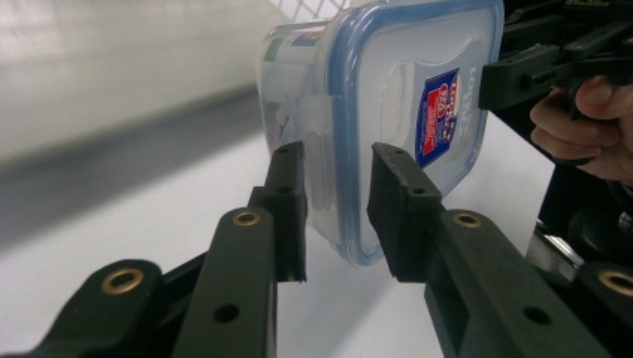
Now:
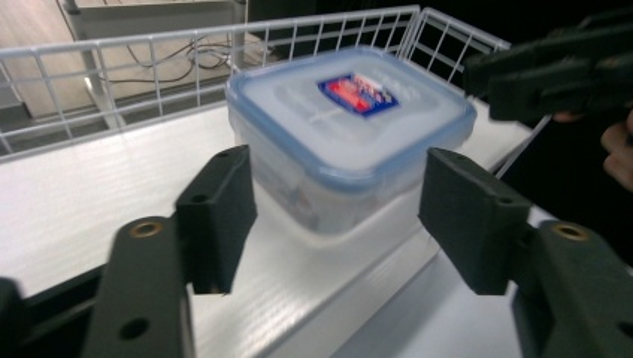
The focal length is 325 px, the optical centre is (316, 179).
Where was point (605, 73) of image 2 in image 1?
moved
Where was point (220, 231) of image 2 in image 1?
on the gripper
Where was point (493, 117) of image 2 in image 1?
moved
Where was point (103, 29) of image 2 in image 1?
out of view
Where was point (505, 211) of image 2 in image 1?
on the gripper
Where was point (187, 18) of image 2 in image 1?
out of view
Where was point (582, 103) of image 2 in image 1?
moved
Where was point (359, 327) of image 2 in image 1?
[220, 91]
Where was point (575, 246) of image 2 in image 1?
on the gripper
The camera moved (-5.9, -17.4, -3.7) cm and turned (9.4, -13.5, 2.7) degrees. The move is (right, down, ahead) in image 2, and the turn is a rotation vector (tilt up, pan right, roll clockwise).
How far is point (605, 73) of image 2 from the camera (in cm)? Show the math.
Same point in image 1: it moved, so can't triangulate
Estimated depth ≈ 14.8 cm
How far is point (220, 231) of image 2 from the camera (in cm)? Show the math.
Same point in image 1: it moves with the camera, so can't triangulate
Estimated depth ≈ 7.7 cm
